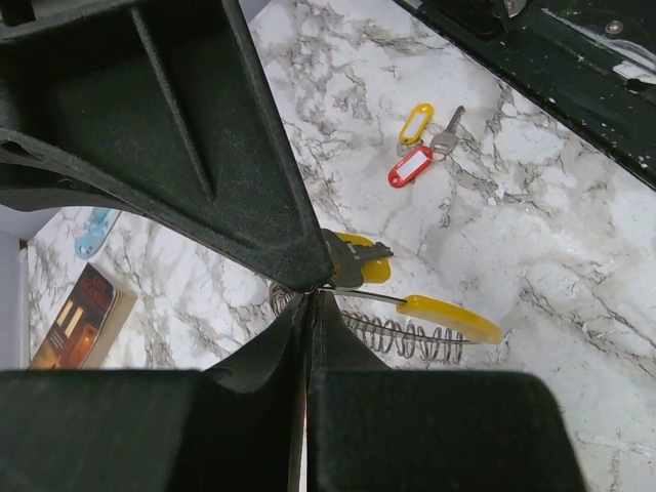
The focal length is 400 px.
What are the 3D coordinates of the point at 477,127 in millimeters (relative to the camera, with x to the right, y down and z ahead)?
(133, -113, 366)

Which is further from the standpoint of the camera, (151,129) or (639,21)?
(639,21)

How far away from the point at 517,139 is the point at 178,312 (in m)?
0.399

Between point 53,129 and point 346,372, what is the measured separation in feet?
0.357

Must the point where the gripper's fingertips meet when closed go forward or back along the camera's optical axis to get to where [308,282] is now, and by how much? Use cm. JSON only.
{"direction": "back", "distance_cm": 4.8}

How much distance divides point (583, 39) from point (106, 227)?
637 millimetres

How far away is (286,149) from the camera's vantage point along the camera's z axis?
10.1 centimetres

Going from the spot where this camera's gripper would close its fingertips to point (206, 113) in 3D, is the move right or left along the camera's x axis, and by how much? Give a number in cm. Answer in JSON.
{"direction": "left", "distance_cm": 2.5}

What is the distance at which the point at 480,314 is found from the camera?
1.015ft

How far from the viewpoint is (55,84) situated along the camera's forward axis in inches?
4.07

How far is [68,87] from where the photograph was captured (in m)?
0.104

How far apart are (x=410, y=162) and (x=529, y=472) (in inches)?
14.53

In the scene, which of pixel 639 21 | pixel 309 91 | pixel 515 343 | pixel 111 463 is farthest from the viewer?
pixel 309 91

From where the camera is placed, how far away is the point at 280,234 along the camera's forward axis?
100mm

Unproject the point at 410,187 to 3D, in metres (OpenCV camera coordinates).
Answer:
(0.074, -0.061, 0.378)

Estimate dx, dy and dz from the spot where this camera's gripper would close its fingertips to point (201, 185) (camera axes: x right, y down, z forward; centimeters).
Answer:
(-2.6, -3.5, -4.8)

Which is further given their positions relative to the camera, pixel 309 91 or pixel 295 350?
pixel 309 91

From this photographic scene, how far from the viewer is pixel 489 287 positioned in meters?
0.313

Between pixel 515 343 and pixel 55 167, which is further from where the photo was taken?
pixel 515 343

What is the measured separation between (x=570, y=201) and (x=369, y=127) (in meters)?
0.209

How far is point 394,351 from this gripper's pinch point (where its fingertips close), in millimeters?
202

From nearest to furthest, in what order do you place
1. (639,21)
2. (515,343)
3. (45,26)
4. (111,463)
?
(111,463) < (45,26) < (515,343) < (639,21)

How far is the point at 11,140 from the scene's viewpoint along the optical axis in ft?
0.307

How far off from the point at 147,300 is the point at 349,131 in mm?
324

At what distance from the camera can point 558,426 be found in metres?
0.031

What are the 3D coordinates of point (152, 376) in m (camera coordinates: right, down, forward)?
(-0.015, 0.010, 0.034)

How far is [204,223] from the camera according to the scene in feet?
0.330
